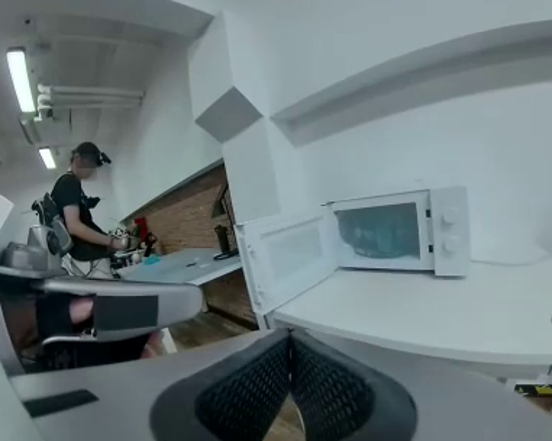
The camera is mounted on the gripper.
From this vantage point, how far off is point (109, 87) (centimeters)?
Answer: 221.1 centimeters
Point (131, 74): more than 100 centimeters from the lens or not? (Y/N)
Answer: Y
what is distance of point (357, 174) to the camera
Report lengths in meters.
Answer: 0.936 meters
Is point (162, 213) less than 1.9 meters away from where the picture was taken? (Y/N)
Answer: N
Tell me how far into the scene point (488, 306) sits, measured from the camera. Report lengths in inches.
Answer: 12.6 inches
